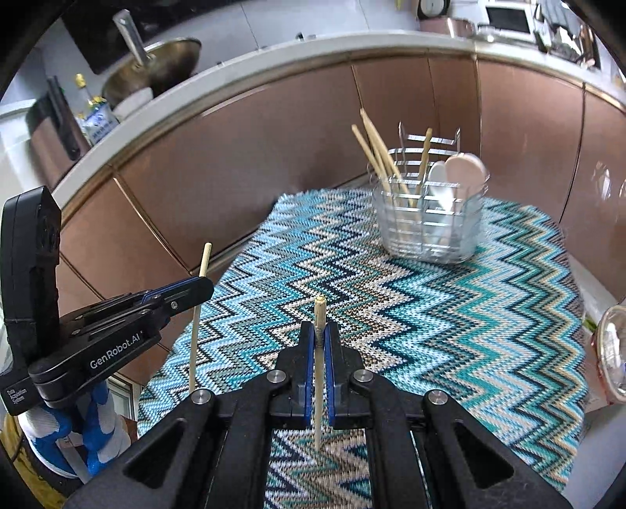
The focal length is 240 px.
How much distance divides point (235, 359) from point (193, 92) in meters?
0.469

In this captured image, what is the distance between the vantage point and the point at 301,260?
1.295ft

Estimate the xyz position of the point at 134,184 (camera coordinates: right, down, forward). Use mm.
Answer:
(-374, -167, 362)

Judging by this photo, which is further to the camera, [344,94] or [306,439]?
[344,94]

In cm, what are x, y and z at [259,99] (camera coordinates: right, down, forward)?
(-11.8, -33.8, 39.2)

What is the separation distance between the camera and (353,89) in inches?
18.05

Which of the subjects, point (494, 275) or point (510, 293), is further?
point (494, 275)

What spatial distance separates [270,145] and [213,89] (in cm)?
18.0

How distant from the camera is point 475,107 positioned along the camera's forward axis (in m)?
0.641

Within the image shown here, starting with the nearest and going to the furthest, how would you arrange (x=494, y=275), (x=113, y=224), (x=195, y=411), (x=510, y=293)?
(x=195, y=411)
(x=510, y=293)
(x=494, y=275)
(x=113, y=224)

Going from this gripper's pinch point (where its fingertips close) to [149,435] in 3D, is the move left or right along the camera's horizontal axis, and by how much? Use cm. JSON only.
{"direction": "left", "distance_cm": 4.7}

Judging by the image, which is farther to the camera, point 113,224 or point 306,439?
point 113,224

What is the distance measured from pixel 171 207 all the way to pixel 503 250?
2.034ft

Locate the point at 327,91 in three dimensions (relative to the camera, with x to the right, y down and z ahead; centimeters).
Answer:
(2.0, -39.4, 43.8)

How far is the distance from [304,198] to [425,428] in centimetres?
50.7

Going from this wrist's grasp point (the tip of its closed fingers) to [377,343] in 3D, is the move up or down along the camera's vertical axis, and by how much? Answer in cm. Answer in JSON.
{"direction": "down", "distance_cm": 5.3}

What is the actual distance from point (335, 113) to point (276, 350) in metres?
0.510

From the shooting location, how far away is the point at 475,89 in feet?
1.921

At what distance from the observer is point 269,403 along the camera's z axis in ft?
0.212

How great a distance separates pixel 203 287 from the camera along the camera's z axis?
0.543ft

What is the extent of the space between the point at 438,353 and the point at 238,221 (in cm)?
48.8

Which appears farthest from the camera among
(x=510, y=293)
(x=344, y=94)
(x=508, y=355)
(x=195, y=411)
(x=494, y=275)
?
(x=344, y=94)

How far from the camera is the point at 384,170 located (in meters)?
0.279

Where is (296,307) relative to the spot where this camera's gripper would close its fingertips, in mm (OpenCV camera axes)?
(-32, 20, 205)

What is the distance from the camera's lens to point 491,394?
176mm

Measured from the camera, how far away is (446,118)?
0.624 metres

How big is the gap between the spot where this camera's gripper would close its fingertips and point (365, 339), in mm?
160
